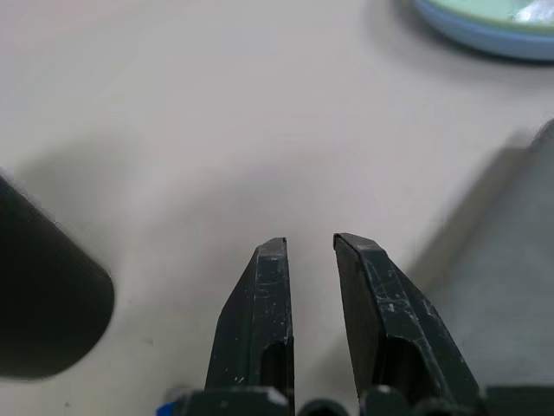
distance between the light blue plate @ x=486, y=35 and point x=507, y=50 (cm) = 1.8
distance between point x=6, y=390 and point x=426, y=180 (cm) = 24.3
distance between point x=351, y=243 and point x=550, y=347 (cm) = 9.4
